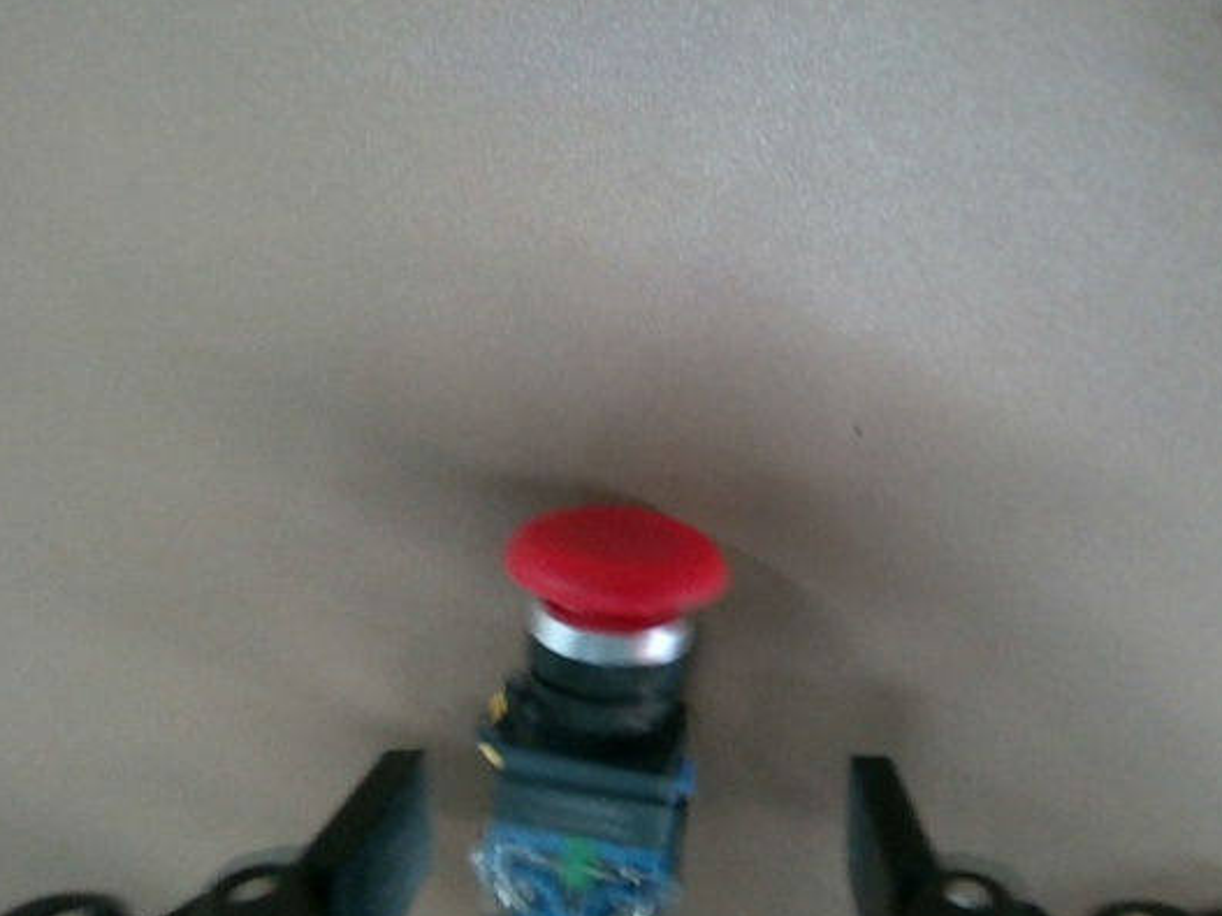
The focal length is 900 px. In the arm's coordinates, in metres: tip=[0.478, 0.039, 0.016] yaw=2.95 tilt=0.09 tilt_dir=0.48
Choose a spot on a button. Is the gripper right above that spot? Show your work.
Button: at (599, 706)
Spot straight below the gripper: (644, 794)
Offset right in the picture ≈ -0.007 m
Offset up in the picture ≈ 0.018 m
Picture right, in the arm's axes = (cos(yaw), sin(yaw)) = (cos(2.95), sin(2.95)) = (-0.982, 0.190)
Picture up, in the arm's axes = (-sin(yaw), cos(yaw)) = (-0.190, -0.982)
Move = offset right × picture right + offset up × picture up = -0.007 × (-0.982, 0.190) + 0.018 × (-0.190, -0.982) = (0.003, -0.019) m
Target = tip + move = (0.478, 0.039) + (0.003, -0.019) = (0.481, 0.020) m
Distance to move = √(0.003² + (-0.019)²) = 0.019 m
Lined up (within 0.02 m)? 0.019 < 0.02, so yes
